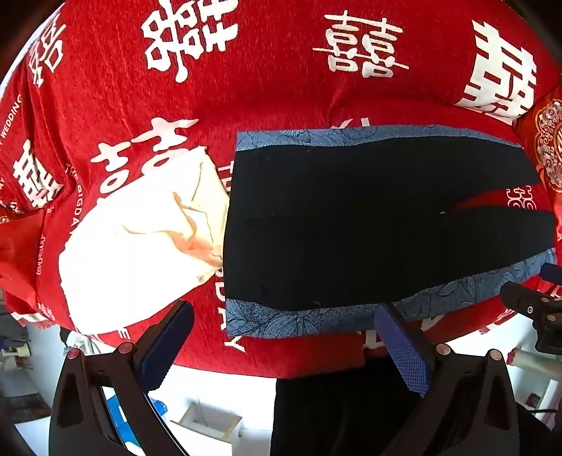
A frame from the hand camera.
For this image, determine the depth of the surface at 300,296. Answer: Its depth is about 292 mm.
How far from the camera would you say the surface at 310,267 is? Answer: 299 mm.
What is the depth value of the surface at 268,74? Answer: Approximately 330 mm.
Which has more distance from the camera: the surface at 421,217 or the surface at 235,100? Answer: The surface at 235,100 is further.
